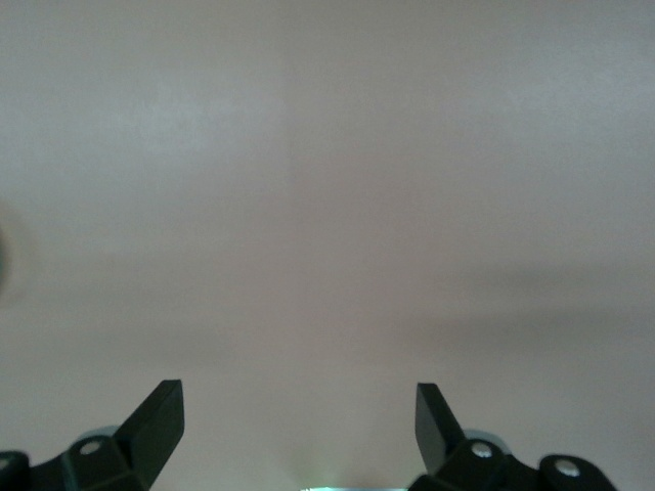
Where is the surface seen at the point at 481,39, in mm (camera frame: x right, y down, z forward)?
(190, -261, 494)

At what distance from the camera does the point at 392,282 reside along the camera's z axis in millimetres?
561

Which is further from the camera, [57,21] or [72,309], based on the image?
[72,309]

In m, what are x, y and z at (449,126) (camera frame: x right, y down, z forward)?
(0.156, -0.158, 0.516)

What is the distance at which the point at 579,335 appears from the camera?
557 mm

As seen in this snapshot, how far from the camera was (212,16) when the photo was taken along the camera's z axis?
506 mm

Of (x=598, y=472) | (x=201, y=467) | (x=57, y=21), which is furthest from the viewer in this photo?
(x=201, y=467)

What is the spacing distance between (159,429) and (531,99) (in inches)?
21.60

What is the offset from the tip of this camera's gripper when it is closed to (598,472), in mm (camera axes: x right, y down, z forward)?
(76, -5, -69)

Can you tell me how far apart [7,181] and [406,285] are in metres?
0.60

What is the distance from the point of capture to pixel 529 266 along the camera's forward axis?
1.784ft

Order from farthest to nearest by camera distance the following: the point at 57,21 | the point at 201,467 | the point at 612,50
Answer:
the point at 201,467 > the point at 57,21 > the point at 612,50

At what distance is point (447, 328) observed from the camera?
22.37 inches

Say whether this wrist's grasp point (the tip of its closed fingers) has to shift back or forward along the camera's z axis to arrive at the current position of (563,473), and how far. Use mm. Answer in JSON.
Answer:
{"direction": "back", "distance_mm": 71}

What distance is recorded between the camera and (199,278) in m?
0.58

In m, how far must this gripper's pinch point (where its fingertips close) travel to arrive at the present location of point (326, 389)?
0.46

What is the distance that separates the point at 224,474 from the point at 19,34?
70.9cm

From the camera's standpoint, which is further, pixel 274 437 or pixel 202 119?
pixel 274 437

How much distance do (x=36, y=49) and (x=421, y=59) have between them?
515mm

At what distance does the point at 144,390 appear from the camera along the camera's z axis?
620mm

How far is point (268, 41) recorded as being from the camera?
1.664ft

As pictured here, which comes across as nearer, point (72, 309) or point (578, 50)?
point (578, 50)

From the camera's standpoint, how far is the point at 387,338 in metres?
0.58

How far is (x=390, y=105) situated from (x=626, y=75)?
0.29 meters

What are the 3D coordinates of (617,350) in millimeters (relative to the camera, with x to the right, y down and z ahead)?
(409, 147, 558)

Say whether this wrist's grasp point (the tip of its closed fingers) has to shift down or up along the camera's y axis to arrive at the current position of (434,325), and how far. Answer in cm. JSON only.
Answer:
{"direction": "down", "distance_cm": 5.4}

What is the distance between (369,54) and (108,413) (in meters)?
0.67
